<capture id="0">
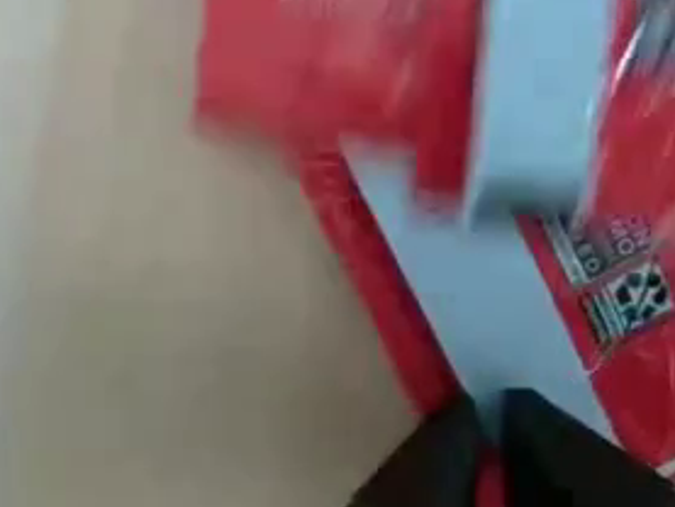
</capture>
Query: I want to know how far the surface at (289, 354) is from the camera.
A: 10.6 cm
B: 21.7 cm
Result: A: 10.6 cm
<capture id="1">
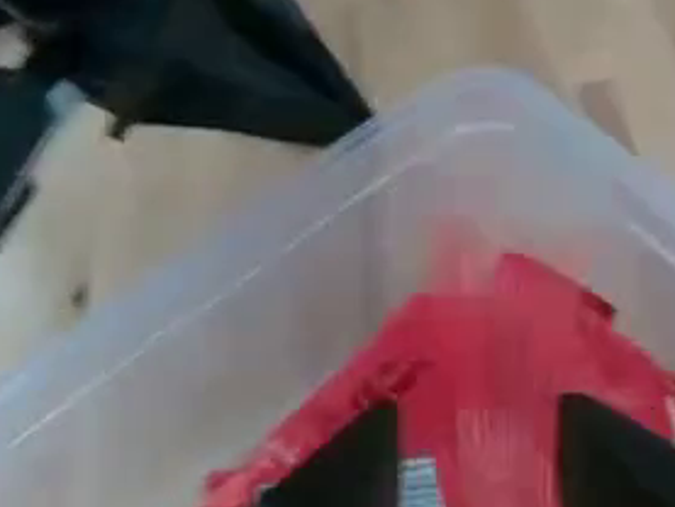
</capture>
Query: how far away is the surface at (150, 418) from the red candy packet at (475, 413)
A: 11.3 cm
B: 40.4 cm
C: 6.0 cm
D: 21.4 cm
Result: A: 11.3 cm
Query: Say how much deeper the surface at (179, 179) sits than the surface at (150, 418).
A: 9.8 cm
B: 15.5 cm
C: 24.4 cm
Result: A: 9.8 cm
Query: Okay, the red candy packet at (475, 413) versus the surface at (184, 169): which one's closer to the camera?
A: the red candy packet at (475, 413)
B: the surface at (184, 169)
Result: A: the red candy packet at (475, 413)
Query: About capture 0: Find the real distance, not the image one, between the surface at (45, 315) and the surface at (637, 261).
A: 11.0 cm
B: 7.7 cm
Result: B: 7.7 cm
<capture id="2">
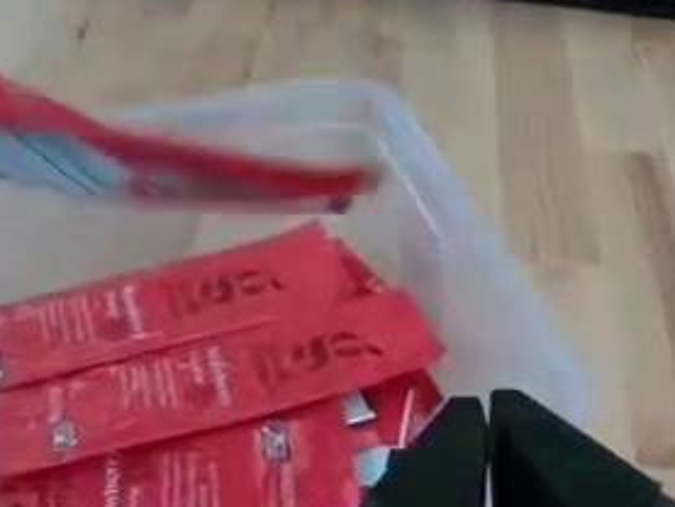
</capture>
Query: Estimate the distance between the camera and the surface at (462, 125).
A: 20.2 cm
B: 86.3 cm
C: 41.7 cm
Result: C: 41.7 cm
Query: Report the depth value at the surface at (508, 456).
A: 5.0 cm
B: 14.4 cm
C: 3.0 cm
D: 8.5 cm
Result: D: 8.5 cm
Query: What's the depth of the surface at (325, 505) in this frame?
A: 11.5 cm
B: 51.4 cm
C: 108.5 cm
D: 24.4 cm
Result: D: 24.4 cm
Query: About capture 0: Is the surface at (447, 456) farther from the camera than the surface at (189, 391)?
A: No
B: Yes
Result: A: No
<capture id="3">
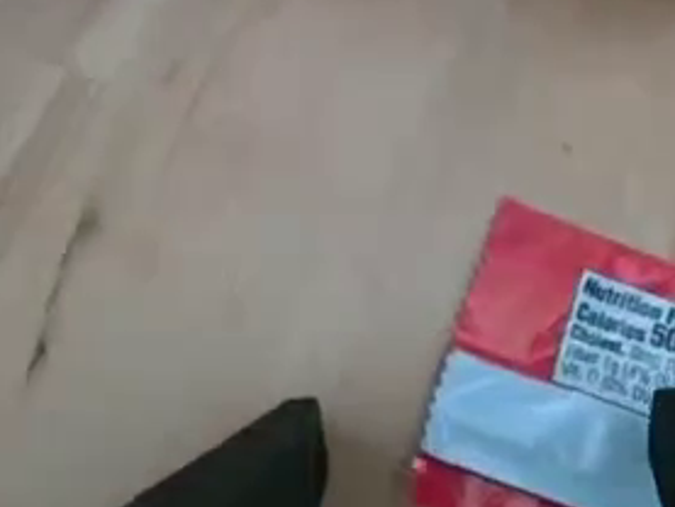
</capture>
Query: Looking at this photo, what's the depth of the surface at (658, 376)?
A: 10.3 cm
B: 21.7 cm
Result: A: 10.3 cm
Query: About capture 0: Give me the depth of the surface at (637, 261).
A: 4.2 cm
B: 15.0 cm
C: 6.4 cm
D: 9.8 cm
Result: D: 9.8 cm
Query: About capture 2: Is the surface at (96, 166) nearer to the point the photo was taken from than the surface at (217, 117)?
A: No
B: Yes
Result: B: Yes
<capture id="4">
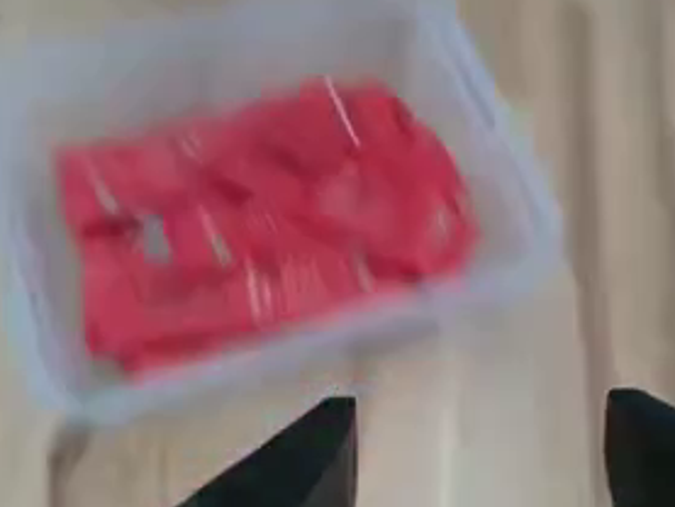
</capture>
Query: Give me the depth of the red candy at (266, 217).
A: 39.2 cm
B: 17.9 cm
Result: A: 39.2 cm
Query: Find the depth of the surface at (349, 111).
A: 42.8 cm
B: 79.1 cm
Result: A: 42.8 cm
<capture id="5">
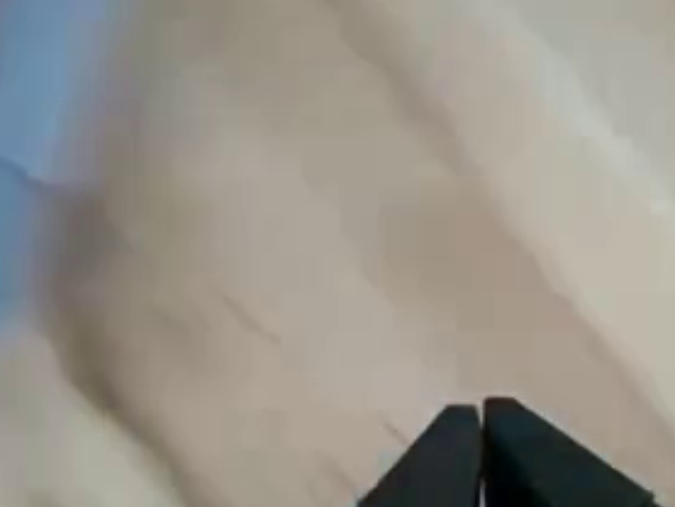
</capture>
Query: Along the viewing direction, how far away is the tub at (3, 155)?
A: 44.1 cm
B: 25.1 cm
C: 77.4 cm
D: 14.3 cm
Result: B: 25.1 cm
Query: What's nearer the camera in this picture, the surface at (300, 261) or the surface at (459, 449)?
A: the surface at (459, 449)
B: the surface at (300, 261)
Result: A: the surface at (459, 449)
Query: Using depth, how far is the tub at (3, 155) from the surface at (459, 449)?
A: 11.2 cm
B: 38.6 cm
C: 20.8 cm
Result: C: 20.8 cm
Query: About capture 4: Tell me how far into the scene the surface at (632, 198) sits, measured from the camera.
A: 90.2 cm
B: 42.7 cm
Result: B: 42.7 cm
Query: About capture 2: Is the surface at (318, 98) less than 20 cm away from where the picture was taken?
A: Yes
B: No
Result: B: No
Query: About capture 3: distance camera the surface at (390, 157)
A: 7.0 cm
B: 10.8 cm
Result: B: 10.8 cm
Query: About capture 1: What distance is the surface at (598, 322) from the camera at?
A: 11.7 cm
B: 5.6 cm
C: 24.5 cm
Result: C: 24.5 cm
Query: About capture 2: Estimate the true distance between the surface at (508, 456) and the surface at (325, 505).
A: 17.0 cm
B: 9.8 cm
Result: A: 17.0 cm
